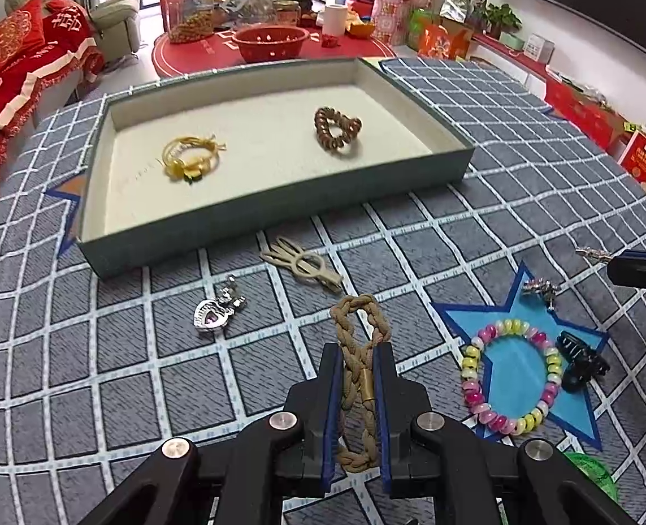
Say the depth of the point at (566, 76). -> 144.6 centimeters, roughly.
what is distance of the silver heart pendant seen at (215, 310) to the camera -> That's 18.5 centimeters.
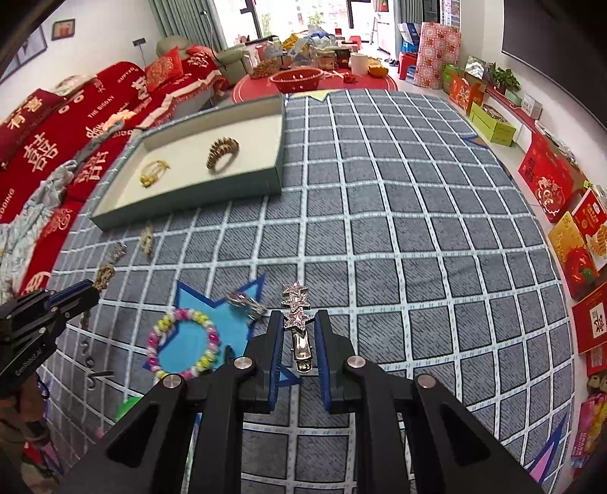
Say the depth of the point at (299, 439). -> 12.2 centimeters, roughly.
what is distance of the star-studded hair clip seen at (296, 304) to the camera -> That's 13.7 centimeters.
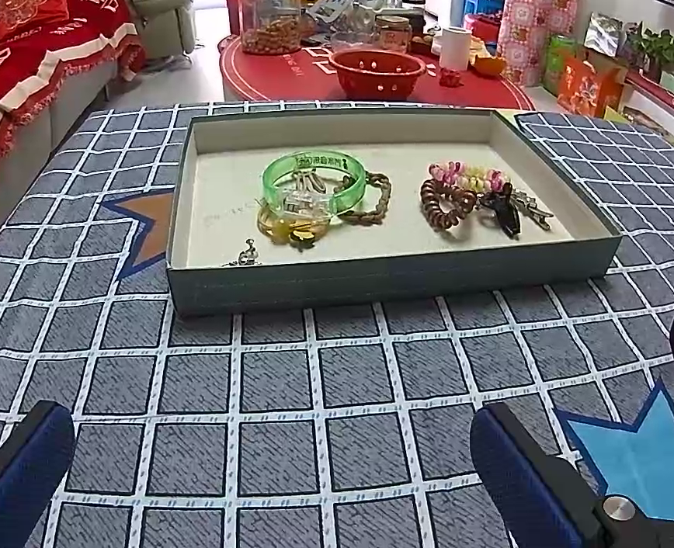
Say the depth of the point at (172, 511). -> 17.4 centimeters, roughly.
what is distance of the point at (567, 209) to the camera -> That's 34.8 centimeters.
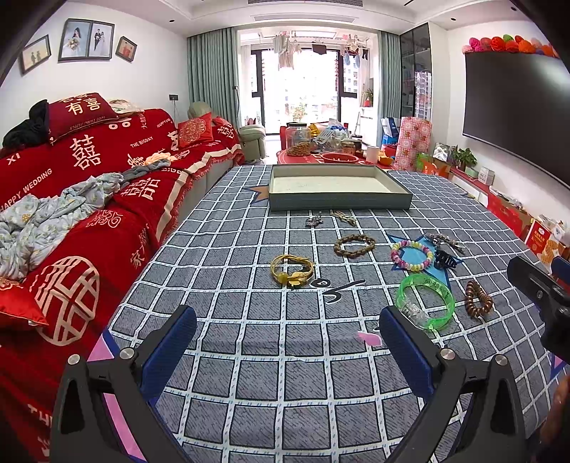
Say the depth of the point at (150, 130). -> 155.5 centimeters, roughly.
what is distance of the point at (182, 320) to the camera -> That's 9.2 centimeters.
